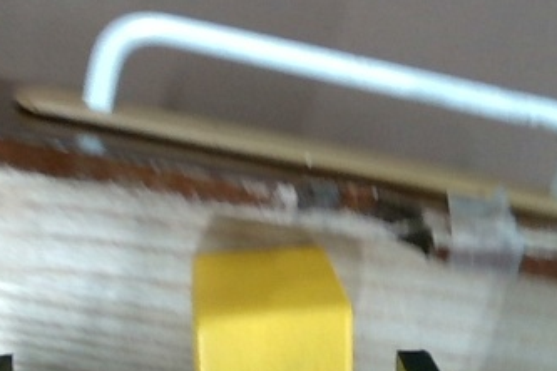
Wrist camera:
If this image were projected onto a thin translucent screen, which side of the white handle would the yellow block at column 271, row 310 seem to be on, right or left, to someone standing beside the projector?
Right
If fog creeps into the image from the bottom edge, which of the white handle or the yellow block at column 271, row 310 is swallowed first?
The yellow block
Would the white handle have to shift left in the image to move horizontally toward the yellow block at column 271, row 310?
No
